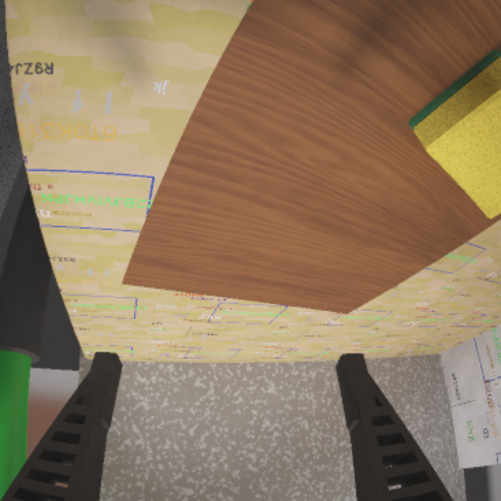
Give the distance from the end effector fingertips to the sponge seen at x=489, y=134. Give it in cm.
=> The sponge seen at x=489, y=134 is 17.7 cm away.
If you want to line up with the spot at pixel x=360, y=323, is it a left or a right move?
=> The answer is right.
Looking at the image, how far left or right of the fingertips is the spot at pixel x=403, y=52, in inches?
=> Close to 3.2 in to the right.
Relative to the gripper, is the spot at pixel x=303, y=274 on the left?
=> no
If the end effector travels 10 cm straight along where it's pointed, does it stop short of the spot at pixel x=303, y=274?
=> yes
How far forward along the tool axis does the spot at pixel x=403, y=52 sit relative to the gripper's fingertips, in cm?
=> 10.0 cm ahead.
